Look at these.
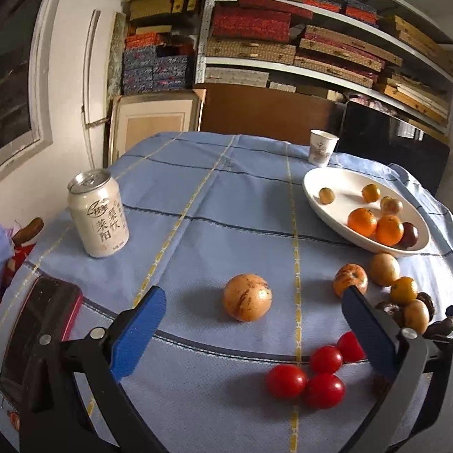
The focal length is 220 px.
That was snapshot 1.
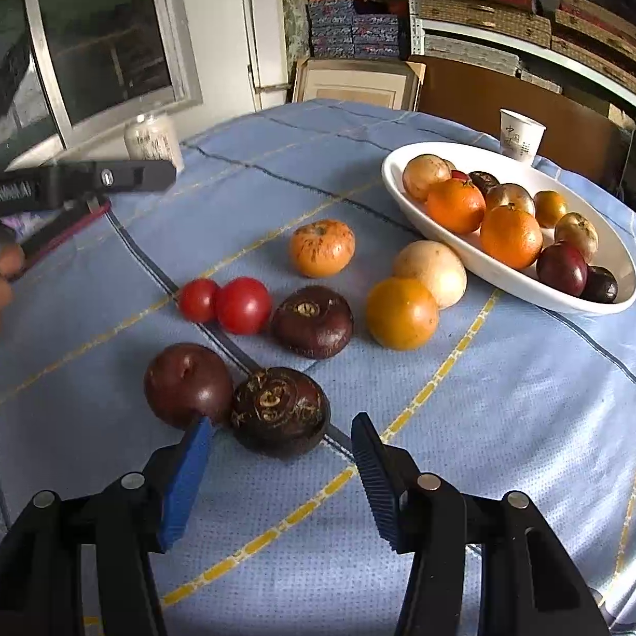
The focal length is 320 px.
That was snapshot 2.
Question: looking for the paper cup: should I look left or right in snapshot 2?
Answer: right

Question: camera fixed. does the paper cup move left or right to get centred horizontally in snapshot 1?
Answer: left

